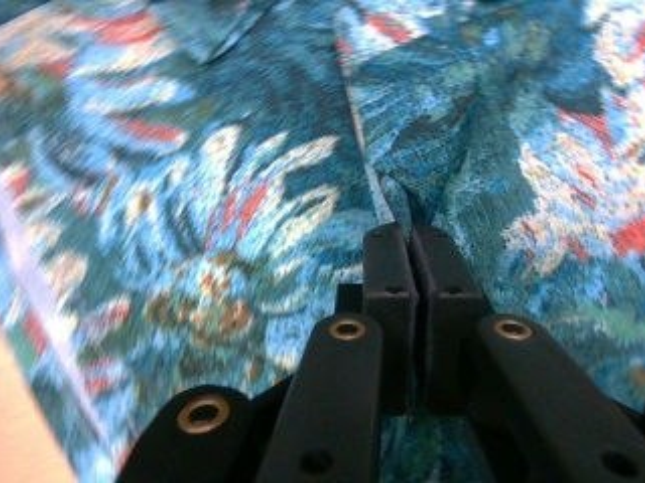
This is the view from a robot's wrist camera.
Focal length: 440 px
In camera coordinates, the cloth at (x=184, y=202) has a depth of 12.0 cm.
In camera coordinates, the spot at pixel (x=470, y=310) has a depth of 7.3 cm.
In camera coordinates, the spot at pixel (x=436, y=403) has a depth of 7.8 cm.
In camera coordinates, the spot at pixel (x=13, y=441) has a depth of 10.6 cm.
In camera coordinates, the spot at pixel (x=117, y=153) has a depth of 12.8 cm.
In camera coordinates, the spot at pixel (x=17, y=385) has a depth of 11.0 cm.
